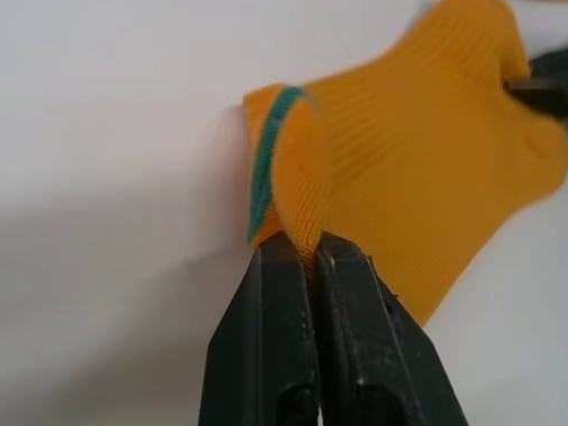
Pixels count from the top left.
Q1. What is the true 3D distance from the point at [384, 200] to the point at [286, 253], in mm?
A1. The distance is about 61 millimetres.

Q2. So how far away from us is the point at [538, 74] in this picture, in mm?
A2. It's 199 millimetres away.

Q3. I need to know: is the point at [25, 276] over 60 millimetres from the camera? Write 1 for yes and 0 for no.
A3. 1

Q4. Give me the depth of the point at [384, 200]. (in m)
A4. 0.132 metres or so.

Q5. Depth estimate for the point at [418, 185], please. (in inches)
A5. Around 5.6 inches.

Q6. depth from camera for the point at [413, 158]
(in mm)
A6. Approximately 145 millimetres.

